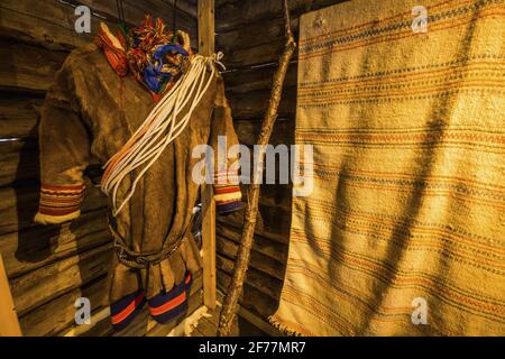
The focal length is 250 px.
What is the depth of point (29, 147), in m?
0.919
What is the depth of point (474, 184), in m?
0.791
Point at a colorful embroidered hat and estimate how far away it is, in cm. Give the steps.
Location: (147, 54)
Edges: (97, 38), (187, 66)
Size in pixels = sqrt((187 - 97)^2 + (66 - 38)^2) = 94 px
Actual size: about 31.7 cm
Depth = focal length * actual size / size in pixels = 250 * 31.7 / 94 = 84.3 cm
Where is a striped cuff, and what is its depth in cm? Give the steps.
Location: (171, 302)
Edges: (154, 318), (192, 278)
Size in pixels = sqrt((192 - 154)^2 + (318 - 278)^2) = 55 px
Actual size: about 21.8 cm
Depth = focal length * actual size / size in pixels = 250 * 21.8 / 55 = 99.1 cm
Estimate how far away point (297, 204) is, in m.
1.171
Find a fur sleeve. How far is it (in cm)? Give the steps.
Location: (222, 156)
Edges: (219, 77), (228, 212)
Size in pixels = sqrt((228 - 219)^2 + (212 - 77)^2) = 135 px
Actual size: about 54.8 cm
Depth = focal length * actual size / size in pixels = 250 * 54.8 / 135 = 101.5 cm
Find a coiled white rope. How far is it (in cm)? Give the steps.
Location: (158, 128)
Edges: (108, 194), (218, 53)
Size in pixels = sqrt((218 - 108)^2 + (194 - 53)^2) = 179 px
Actual size: about 61.7 cm
Depth = focal length * actual size / size in pixels = 250 * 61.7 / 179 = 86.2 cm
